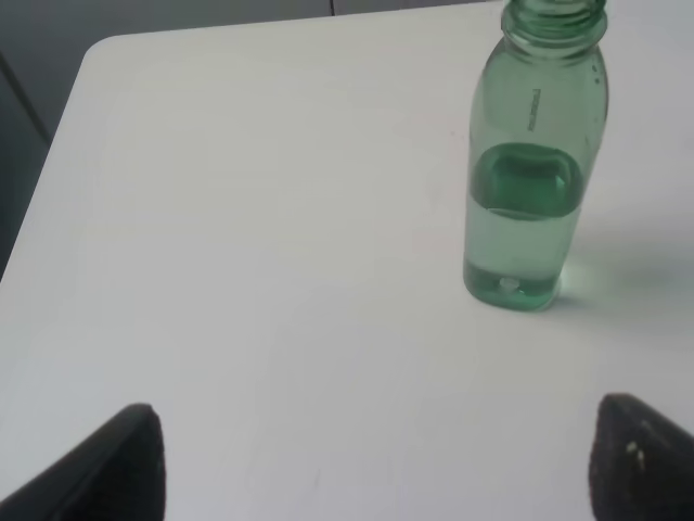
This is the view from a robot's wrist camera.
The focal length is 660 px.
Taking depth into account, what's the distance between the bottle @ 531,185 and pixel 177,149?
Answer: 0.330 m
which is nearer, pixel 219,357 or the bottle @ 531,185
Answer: the bottle @ 531,185
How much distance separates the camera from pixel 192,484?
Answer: 0.383 m
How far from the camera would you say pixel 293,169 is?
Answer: 0.537 m
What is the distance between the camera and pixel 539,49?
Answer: 0.300 m
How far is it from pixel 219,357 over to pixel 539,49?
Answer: 0.269 m
